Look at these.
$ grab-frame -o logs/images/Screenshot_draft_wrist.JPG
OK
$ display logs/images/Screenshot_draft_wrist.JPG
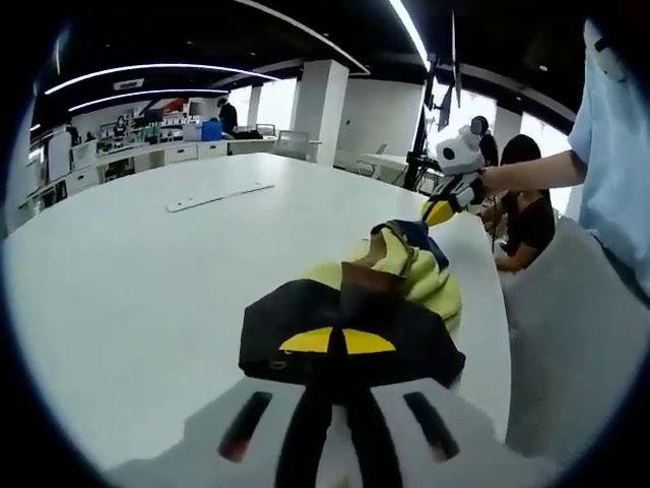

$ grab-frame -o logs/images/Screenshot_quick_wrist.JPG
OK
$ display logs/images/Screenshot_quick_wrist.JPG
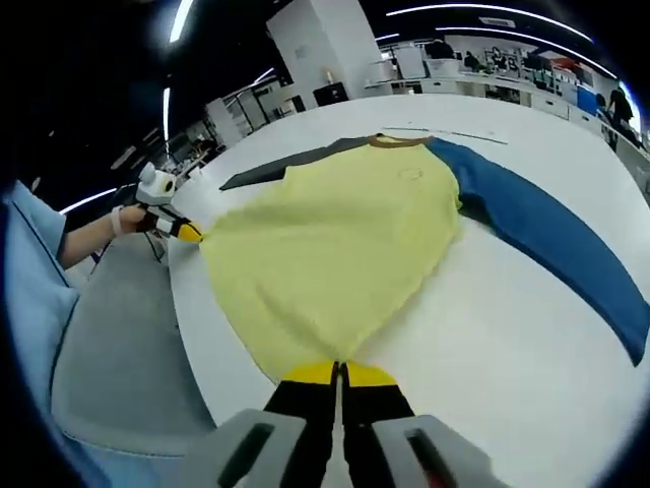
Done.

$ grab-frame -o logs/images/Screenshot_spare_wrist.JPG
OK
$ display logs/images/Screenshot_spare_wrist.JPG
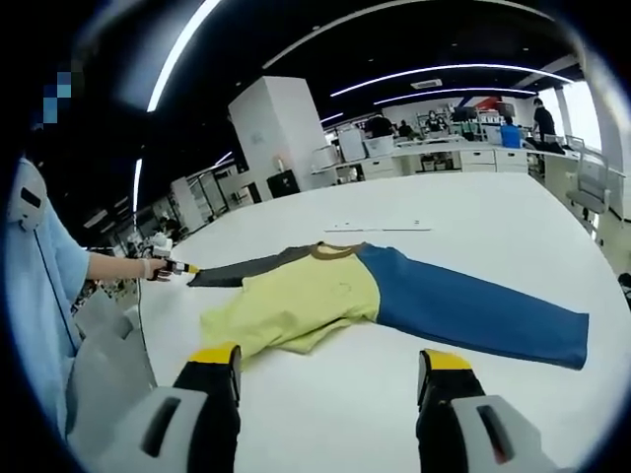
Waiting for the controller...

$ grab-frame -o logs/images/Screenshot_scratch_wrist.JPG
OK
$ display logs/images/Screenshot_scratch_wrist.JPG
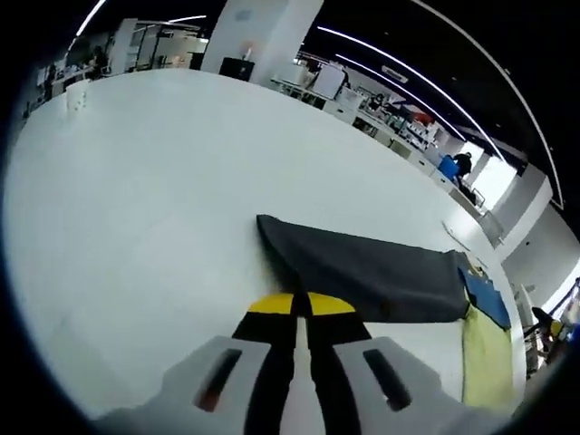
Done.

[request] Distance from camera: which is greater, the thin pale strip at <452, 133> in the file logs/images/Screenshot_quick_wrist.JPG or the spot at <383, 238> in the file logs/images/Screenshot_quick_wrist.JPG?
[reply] The thin pale strip at <452, 133> in the file logs/images/Screenshot_quick_wrist.JPG
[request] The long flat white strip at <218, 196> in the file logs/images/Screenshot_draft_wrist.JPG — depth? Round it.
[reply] 0.4 meters
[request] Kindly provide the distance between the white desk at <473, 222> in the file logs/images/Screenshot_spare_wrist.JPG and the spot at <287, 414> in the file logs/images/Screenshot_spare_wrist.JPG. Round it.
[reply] 0.5 meters
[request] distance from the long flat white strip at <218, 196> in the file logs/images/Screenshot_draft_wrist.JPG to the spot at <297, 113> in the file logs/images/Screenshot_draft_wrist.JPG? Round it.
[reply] 4.6 meters
